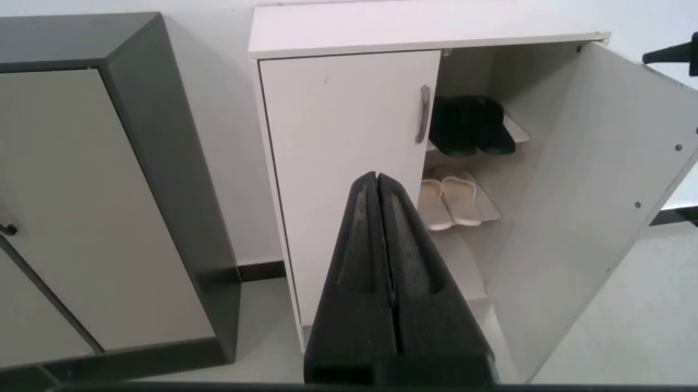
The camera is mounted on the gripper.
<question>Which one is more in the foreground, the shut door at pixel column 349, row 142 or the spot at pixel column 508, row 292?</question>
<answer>The shut door at pixel column 349, row 142</answer>
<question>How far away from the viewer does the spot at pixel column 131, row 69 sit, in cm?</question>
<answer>53.4 cm</answer>
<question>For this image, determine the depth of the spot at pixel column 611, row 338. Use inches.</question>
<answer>40.6 in</answer>
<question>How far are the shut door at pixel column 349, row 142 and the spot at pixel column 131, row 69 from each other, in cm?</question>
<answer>35.2 cm</answer>
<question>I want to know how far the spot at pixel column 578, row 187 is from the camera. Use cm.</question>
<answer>63.3 cm</answer>
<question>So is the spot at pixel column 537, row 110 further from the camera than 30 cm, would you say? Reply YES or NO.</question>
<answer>YES</answer>
